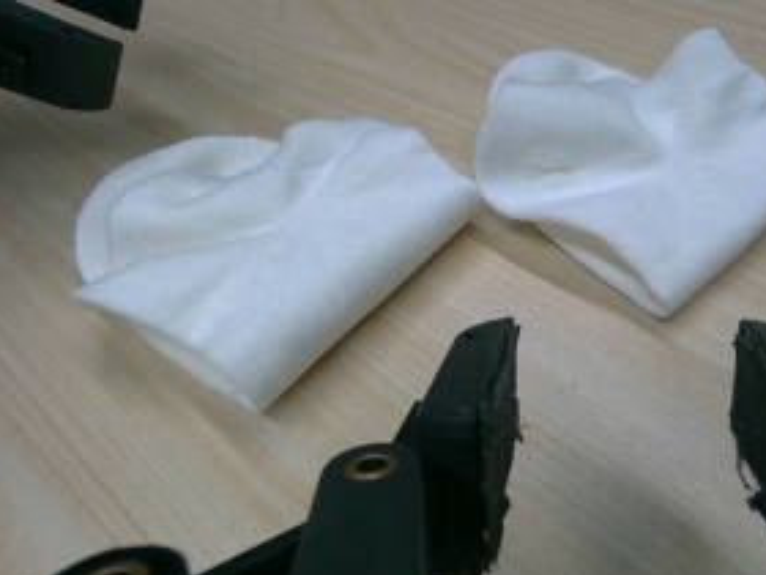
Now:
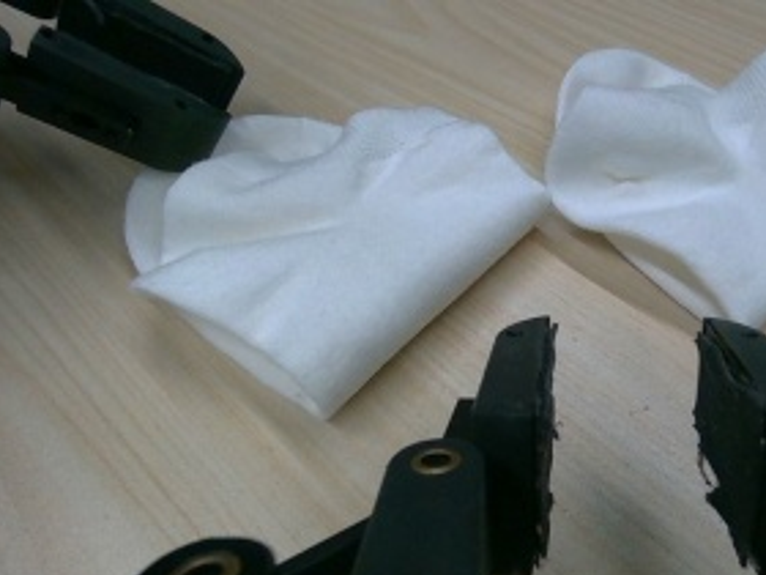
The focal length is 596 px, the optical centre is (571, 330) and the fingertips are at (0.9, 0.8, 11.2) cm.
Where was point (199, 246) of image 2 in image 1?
[139, 257]
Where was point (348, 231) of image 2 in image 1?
[282, 234]
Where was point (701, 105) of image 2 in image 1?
[626, 95]
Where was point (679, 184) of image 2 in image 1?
[607, 171]
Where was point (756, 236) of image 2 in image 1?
[679, 214]
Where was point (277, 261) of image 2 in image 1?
[212, 266]
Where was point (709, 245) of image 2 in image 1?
[631, 224]
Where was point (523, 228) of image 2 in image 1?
[456, 223]
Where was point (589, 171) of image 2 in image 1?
[516, 164]
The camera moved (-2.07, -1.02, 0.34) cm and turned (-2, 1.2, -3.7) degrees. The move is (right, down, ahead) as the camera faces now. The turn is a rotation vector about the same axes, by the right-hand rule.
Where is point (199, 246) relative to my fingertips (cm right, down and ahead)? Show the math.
Same point in image 1: (139, 257)
Lens distortion: small
With the camera's turn undone = (139, 257) rotated by (2, -1.2, 3.7) degrees = (124, 206)
Disparity in x = 124 - 199 = -75 px
Pixels from centre = 124 - 571 = -447 px
Depth = (focal length * move right - pixels from centre * move ahead) / disparity = (596 * (-2.07) - (-447) * 0.34) / (-75) = (-1233.72 - (-151.98)) / (-75) = -1081.74 / (-75) = 14.4 cm
Right of the camera = (x - centre x) * depth / focal length = (199 - 571) * 14.4 / 596 = -9.0 cm
Down from the camera = (y - centre y) * depth / focal length = (246 - 330) * 14.4 / 596 = -2.0 cm
From the fingertips = (right, down, depth) - fingertips = (-9.0, -2.0, 14.4) - (0.9, 0.8, 11.2) = (-9.9, -2.8, 3.2) cm
Would closing now pinch that exact spot? no
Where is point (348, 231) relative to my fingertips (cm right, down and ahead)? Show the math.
Same point in image 1: (282, 234)
Lens distortion: small
With the camera's turn undone = (282, 234) rotated by (2, -1.2, 3.7) degrees = (272, 192)
Disparity in x = 272 - 348 = -76 px
Pixels from centre = 272 - 571 = -299 px
Depth = (focal length * move right - pixels from centre * move ahead) / disparity = (596 * (-2.07) - (-299) * 0.34) / (-76) = (-1233.72 - (-101.66)) / (-76) = -1132.06 / (-76) = 14.9 cm
Right of the camera = (x - centre x) * depth / focal length = (348 - 571) * 14.9 / 596 = -5.6 cm
Down from the camera = (y - centre y) * depth / focal length = (231 - 330) * 14.9 / 596 = -2.5 cm
From the fingertips = (right, down, depth) - fingertips = (-5.6, -2.5, 14.9) - (0.9, 0.8, 11.2) = (-6.5, -3.3, 3.7) cm
Would closing now pinch that exact spot? no
